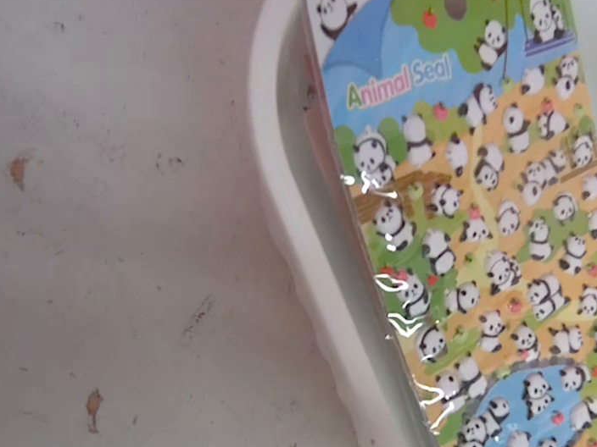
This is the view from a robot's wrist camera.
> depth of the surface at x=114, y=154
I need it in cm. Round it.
18
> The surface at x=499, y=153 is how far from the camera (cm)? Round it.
17
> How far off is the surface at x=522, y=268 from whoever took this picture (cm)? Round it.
17
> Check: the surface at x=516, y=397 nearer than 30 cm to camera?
yes
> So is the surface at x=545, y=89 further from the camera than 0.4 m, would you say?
no
